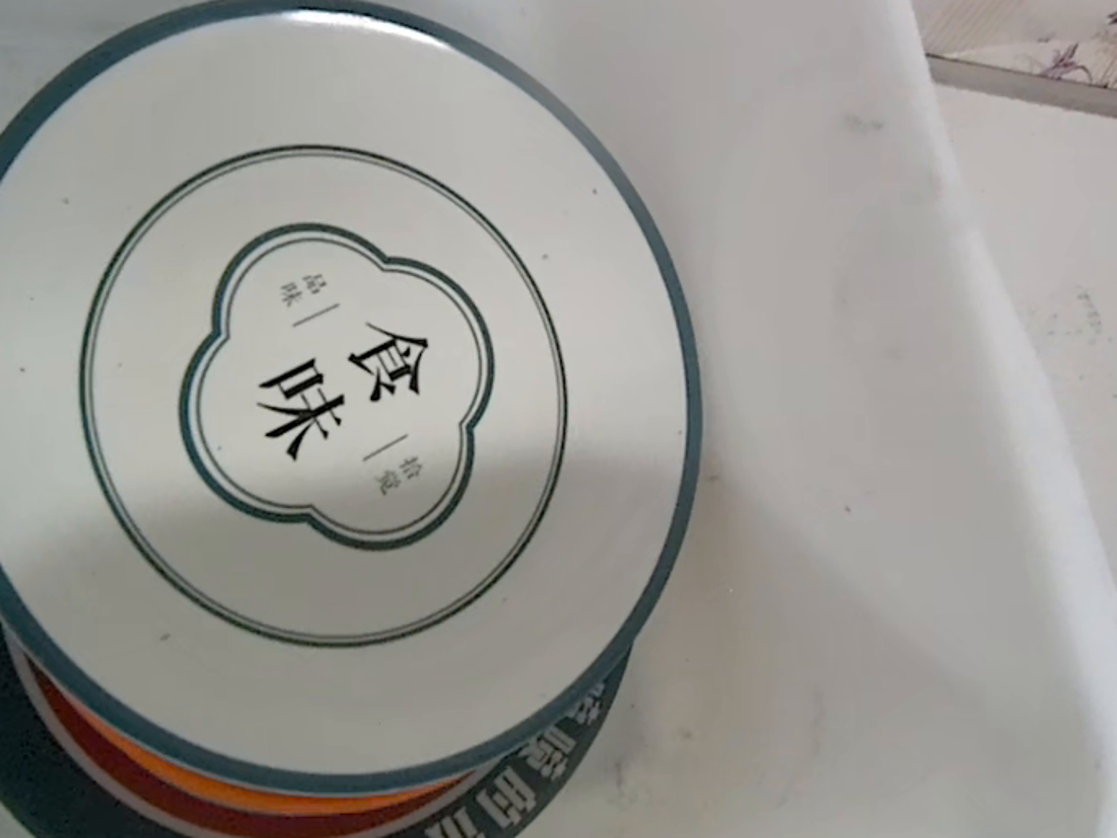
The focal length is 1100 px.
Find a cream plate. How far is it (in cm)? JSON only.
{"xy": [307, 366], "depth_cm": 26.7}
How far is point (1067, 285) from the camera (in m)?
0.474
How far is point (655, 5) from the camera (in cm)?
30.6
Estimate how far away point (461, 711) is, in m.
0.254
